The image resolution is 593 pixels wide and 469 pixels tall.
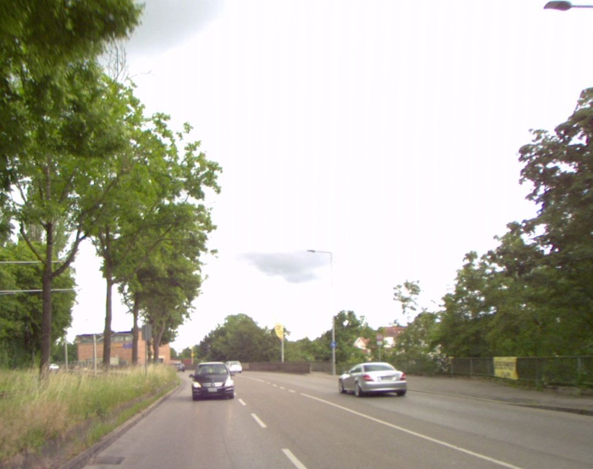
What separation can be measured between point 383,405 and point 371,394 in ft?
3.59

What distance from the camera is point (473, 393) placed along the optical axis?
64.1ft

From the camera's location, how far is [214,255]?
2368cm

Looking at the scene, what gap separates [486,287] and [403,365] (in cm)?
945

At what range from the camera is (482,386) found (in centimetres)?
2311

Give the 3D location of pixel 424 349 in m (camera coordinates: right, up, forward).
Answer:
(9.00, -8.32, 37.30)

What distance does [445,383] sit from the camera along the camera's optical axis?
86.4 ft

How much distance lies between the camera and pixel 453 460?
7872mm

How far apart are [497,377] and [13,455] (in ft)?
78.0

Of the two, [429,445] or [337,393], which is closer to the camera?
[429,445]

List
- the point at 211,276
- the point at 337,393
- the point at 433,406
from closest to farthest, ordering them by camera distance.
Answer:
1. the point at 433,406
2. the point at 337,393
3. the point at 211,276

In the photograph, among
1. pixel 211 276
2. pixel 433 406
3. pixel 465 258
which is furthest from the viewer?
pixel 211 276

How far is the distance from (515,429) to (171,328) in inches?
1640

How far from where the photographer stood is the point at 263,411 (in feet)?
49.8

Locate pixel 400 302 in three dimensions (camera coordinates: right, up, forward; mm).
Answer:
(8899, -6193, 46714)

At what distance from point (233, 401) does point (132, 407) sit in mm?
5832

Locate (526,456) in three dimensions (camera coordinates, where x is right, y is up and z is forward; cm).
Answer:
(367, -354, 817)

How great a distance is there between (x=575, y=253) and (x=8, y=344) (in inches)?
1645

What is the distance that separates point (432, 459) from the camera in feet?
26.1

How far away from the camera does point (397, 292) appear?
4663cm

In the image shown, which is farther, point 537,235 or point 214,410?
point 537,235

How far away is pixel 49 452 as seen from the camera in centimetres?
648

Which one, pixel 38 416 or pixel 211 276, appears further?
pixel 211 276
